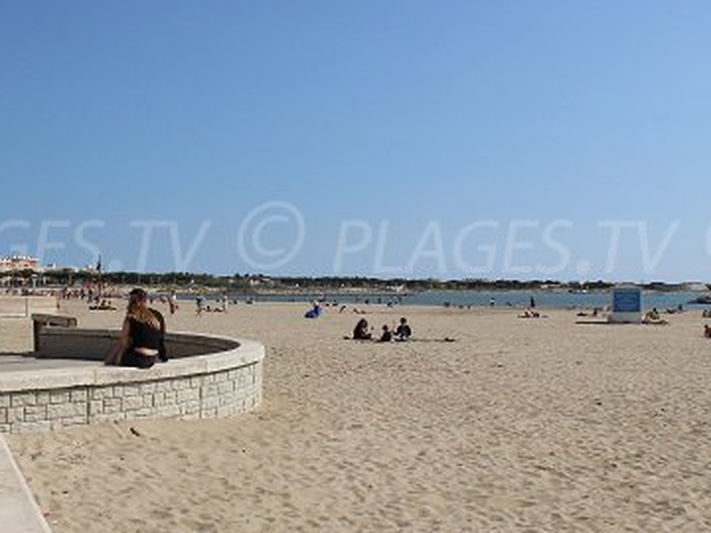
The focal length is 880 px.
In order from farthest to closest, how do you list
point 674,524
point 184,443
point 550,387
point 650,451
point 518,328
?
1. point 518,328
2. point 550,387
3. point 650,451
4. point 184,443
5. point 674,524

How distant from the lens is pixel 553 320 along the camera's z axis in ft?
161

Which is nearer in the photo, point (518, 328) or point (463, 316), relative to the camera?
point (518, 328)

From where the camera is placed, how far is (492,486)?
26.1 feet

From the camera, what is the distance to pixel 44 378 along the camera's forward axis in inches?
309

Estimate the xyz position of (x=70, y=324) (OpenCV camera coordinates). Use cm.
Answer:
(-554, 113, 1689)

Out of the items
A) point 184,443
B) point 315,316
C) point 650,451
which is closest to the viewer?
point 184,443

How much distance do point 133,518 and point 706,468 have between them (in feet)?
19.6

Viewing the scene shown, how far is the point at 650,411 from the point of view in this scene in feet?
42.6

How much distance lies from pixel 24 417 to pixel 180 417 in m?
1.90

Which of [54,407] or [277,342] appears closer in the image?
[54,407]

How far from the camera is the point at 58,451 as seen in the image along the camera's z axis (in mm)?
7430

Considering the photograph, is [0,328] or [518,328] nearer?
[0,328]

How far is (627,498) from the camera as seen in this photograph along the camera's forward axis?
7750 mm

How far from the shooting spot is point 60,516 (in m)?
5.96

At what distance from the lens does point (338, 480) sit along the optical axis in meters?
7.79

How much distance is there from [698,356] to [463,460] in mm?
17148

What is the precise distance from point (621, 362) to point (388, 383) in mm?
8390

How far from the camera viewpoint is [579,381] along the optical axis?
16652mm

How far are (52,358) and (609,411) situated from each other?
899cm

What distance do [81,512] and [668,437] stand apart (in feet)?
24.6

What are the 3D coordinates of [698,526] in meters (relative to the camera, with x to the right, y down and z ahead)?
(2.69, 2.04, 6.97)

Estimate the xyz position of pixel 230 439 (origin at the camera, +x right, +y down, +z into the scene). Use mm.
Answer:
(-1292, 1781, 8987)
